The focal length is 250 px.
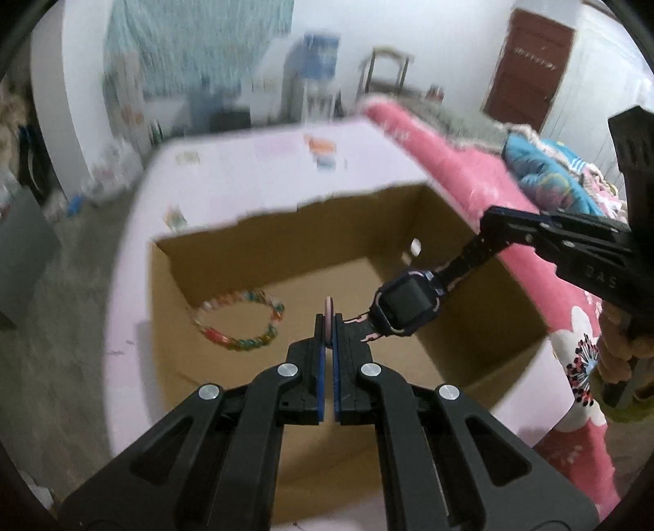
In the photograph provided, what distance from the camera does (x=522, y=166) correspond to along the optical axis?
1.860ft

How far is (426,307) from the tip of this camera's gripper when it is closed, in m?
0.076

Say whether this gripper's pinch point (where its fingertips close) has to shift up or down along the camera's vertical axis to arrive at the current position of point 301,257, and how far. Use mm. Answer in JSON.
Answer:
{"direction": "up", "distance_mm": 37}

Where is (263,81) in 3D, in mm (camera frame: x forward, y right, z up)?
(1450, -481, 1306)

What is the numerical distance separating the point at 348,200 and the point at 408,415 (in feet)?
0.715

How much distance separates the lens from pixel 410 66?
5.391 feet

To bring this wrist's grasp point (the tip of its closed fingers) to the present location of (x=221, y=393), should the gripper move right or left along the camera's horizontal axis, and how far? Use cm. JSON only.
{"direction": "left", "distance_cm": 3.4}

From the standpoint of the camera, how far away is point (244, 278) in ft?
0.862

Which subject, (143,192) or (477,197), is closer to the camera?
(143,192)

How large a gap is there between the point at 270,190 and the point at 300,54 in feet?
5.390

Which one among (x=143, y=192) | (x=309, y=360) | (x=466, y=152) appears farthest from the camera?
(x=466, y=152)

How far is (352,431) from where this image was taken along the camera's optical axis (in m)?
0.198

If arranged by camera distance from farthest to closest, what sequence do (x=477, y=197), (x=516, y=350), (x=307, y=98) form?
(x=307, y=98)
(x=477, y=197)
(x=516, y=350)

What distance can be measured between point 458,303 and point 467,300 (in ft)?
0.058

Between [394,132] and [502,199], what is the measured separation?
324 mm

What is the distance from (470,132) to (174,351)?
855 mm

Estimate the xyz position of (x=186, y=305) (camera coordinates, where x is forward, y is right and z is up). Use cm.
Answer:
(23.0, -15.0, -4.8)

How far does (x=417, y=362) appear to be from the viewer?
0.249m

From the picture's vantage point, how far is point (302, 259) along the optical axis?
285 mm

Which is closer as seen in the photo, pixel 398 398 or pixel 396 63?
pixel 398 398

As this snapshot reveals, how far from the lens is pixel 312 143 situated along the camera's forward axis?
52.7cm

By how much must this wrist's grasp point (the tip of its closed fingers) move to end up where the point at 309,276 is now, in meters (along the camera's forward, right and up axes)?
(0.172, -0.024, 0.015)

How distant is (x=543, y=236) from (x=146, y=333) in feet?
1.214

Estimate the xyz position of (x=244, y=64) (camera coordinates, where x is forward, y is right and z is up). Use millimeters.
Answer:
(1288, -592, 1364)

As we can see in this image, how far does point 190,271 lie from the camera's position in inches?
8.72

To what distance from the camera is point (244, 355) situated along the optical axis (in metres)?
0.231

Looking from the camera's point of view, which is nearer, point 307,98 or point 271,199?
point 271,199
